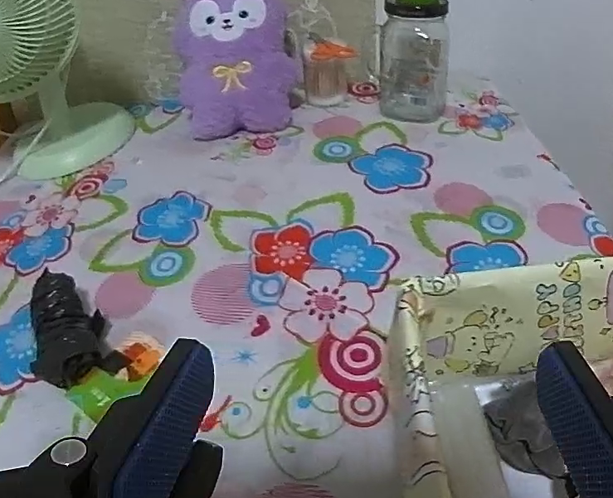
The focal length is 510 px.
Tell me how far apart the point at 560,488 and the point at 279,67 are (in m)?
0.499

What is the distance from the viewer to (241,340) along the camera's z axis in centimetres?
34.7

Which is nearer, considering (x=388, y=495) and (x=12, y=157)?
(x=388, y=495)

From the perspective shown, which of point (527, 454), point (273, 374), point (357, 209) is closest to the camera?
point (527, 454)

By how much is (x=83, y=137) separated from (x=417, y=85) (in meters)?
0.401

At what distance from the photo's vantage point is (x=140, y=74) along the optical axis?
2.183 ft

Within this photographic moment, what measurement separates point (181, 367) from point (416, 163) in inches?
17.09

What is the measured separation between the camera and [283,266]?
1.312ft

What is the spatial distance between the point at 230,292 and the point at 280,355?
7.4 cm

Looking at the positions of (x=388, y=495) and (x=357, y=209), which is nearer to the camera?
(x=388, y=495)

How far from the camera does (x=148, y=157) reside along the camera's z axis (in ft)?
1.844

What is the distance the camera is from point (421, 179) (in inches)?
18.86

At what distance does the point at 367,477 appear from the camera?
26.1 centimetres

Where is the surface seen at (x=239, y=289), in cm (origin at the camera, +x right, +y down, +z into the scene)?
(-5.1, 3.1, 38.6)

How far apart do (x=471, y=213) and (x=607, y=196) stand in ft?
1.867

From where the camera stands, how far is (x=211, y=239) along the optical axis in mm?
434

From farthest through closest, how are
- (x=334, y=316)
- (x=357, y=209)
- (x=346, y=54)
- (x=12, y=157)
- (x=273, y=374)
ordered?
1. (x=12, y=157)
2. (x=346, y=54)
3. (x=357, y=209)
4. (x=334, y=316)
5. (x=273, y=374)

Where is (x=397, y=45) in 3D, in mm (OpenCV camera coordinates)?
(96, -222, 522)

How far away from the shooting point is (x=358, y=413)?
295mm

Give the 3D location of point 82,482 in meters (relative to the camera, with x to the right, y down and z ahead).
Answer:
(-0.038, 0.039, 0.073)

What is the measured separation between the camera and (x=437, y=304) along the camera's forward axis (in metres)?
0.240

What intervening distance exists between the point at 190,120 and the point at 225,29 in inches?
5.30

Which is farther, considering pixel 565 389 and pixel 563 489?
pixel 563 489
